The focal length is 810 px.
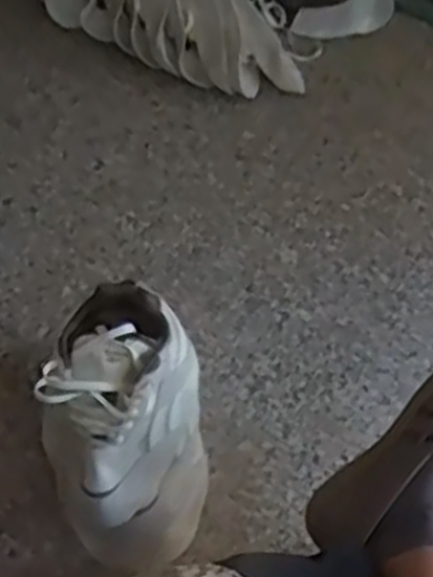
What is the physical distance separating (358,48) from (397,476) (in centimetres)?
81.2

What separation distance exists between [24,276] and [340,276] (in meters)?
0.394

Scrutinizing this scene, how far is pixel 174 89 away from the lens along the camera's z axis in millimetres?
1208

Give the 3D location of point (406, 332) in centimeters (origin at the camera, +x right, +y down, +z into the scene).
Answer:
(23.1, 5.4, 98.2)

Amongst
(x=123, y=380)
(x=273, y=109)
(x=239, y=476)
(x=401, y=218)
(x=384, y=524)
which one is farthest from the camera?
(x=273, y=109)

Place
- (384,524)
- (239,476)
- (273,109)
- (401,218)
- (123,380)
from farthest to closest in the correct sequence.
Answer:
(273,109) → (401,218) → (239,476) → (123,380) → (384,524)

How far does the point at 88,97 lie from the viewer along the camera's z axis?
119.3 centimetres

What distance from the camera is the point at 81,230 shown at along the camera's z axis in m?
1.053

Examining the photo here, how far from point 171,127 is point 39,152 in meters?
0.188

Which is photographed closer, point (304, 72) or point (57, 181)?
point (57, 181)

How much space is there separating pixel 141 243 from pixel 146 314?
0.280m

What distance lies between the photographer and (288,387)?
929mm

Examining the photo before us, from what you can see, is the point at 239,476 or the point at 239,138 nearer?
the point at 239,476

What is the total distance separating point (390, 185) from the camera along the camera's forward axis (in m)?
1.126

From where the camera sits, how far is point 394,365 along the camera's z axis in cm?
95.3

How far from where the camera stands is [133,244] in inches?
41.06

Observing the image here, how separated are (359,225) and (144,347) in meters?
0.433

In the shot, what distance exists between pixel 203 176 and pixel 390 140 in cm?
28.1

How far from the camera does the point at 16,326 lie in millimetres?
965

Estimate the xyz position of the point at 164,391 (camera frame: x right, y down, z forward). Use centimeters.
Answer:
(-5.0, 9.7, 76.0)

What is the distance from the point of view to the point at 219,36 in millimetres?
1158

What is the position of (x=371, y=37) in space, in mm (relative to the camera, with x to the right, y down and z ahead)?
(246, -397, 1306)

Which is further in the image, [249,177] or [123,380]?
[249,177]
